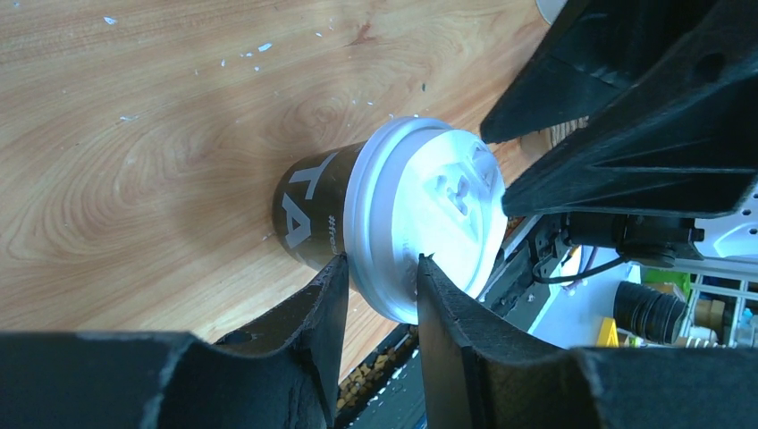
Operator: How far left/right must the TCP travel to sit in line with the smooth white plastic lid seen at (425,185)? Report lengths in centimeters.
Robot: right by 1.6
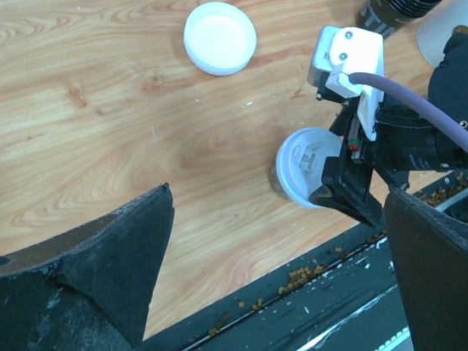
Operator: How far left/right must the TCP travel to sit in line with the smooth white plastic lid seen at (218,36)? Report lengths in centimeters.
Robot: left by 8.3
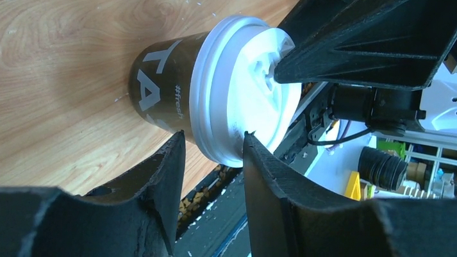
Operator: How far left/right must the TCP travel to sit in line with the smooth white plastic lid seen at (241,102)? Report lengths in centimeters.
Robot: right by 1.4
